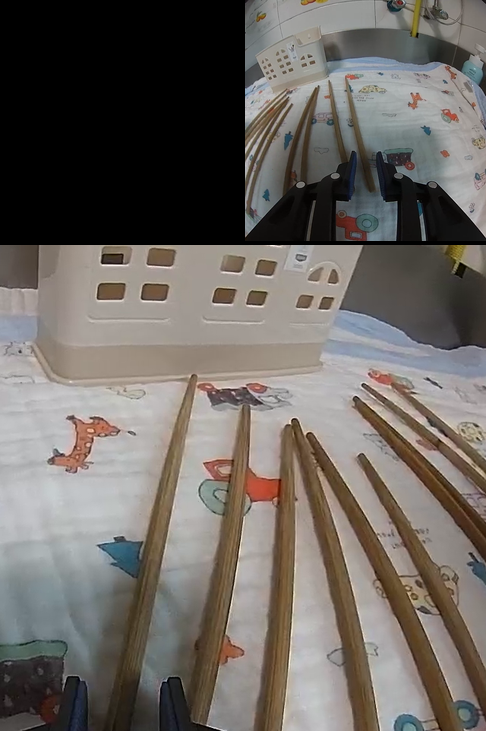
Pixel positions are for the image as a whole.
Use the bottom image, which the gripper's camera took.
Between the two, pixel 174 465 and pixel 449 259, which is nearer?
pixel 174 465

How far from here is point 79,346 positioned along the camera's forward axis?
8.66 inches

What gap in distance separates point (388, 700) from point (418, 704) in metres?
0.014

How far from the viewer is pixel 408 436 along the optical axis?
300 millimetres

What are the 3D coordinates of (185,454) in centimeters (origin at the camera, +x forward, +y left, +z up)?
(21.0, 2.5, 1.5)

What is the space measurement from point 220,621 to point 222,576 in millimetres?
19

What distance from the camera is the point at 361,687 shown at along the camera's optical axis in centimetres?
14.5

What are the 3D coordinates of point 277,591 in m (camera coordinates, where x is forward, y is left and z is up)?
(0.163, -0.013, -0.036)

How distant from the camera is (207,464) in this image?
0.209 meters

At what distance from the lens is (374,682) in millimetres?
151

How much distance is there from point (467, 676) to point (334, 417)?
165 mm

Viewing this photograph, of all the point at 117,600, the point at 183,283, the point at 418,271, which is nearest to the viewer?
the point at 117,600

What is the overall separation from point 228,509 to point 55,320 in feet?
0.426

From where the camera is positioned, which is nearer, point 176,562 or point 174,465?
point 176,562

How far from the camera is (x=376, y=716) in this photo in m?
0.139

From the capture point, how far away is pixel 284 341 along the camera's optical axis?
0.289 m

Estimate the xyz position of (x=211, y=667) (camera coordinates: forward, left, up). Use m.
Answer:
(0.134, 0.008, -0.054)

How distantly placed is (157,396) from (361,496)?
0.114 m

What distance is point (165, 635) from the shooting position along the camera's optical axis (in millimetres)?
139

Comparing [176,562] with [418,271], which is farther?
[418,271]

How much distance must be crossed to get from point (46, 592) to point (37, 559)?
0.014 m

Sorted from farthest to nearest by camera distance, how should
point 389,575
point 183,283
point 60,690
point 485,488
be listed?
point 485,488 → point 183,283 → point 389,575 → point 60,690

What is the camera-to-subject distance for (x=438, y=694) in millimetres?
153
